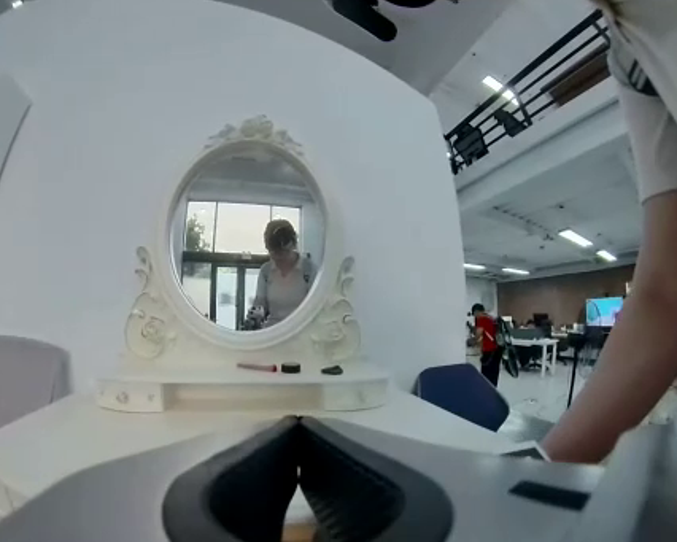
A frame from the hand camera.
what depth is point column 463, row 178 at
283.1 cm

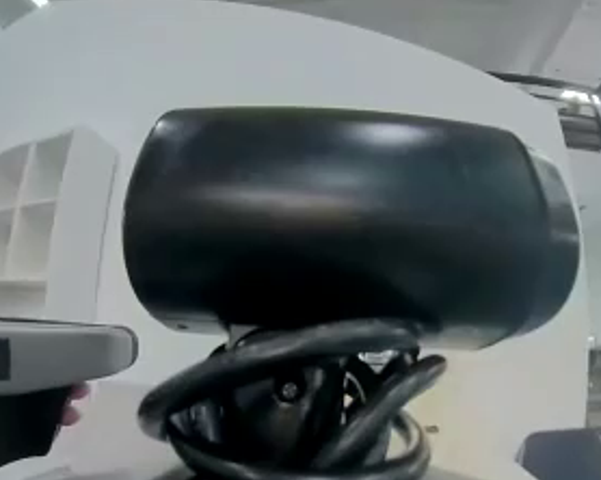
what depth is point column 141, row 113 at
146.5 cm

